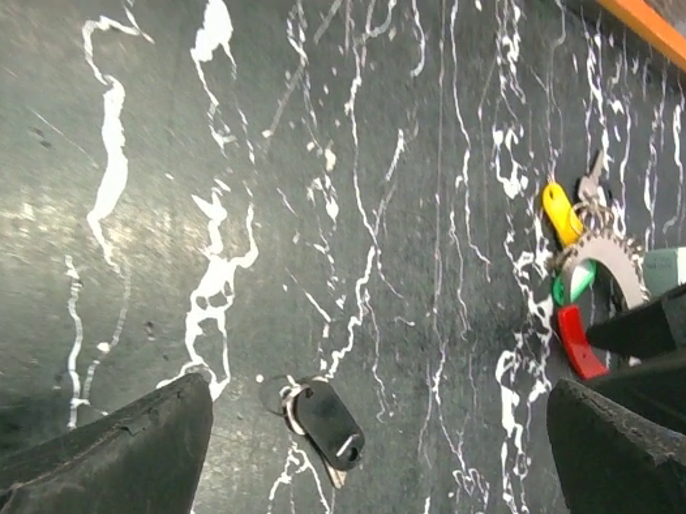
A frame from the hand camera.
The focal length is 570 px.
<question>Estimate how far from the lens the red plastic segment located at [570, 320] is. I need it in mm. Just the number.</question>
<answer>370</answer>
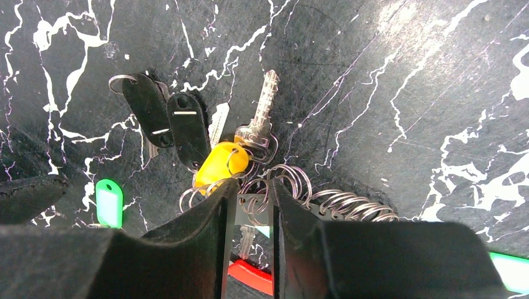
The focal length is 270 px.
<question>Estimate how far from the lens the small green tag located at [109, 194] is. I need it in mm. Just the number.</question>
<answer>204</answer>
